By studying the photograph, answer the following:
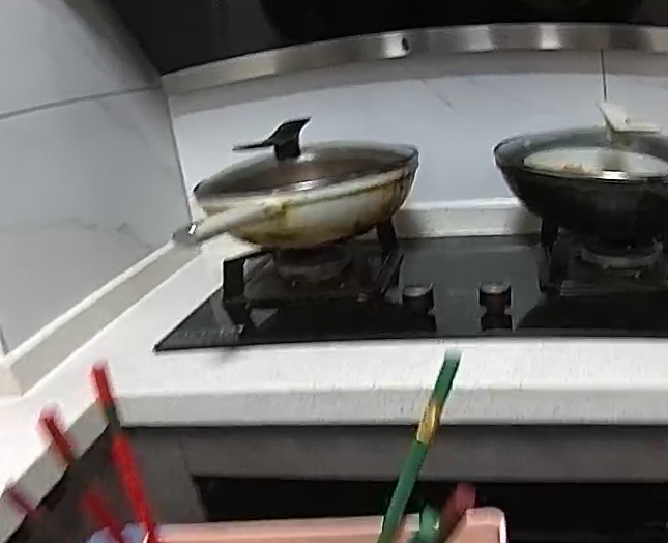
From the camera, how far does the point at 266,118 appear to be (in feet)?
3.90

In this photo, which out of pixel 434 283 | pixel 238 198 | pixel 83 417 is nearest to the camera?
pixel 83 417

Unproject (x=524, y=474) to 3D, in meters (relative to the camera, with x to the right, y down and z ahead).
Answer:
(0.202, 0.207, 0.630)

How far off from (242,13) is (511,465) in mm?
816

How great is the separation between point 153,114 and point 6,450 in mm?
727

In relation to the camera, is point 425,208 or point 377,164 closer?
point 377,164

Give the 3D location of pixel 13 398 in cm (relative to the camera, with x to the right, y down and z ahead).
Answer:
(-41.8, 14.3, 75.2)

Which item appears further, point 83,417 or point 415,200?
point 415,200

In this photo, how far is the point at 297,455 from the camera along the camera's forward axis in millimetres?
690

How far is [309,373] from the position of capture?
0.68m

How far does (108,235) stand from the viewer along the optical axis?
100.4cm

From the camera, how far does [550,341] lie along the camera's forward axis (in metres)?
0.67

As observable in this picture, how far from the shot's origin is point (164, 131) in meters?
1.20

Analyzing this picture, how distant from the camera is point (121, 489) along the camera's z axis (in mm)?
745

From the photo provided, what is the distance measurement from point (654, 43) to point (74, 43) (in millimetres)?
907

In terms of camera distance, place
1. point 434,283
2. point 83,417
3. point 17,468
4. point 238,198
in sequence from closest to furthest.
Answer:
point 17,468 < point 83,417 < point 238,198 < point 434,283

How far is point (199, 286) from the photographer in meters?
1.06

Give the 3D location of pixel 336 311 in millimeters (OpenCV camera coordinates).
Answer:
(3, 51, 829)

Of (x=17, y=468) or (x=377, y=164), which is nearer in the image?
(x=17, y=468)

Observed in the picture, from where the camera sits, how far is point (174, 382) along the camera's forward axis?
0.71 metres

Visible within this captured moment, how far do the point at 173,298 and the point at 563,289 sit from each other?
1.973 ft

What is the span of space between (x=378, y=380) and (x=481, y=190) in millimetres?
600

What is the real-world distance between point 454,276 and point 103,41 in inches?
27.61
